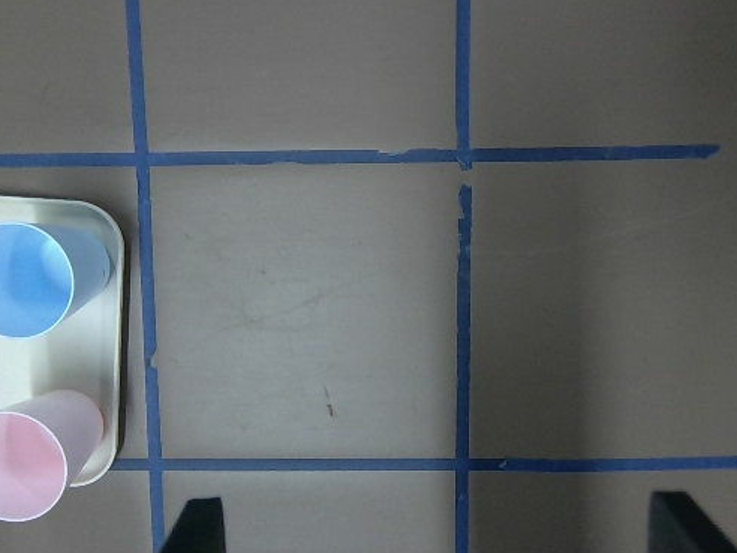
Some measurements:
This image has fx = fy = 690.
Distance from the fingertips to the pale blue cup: 17 inches.
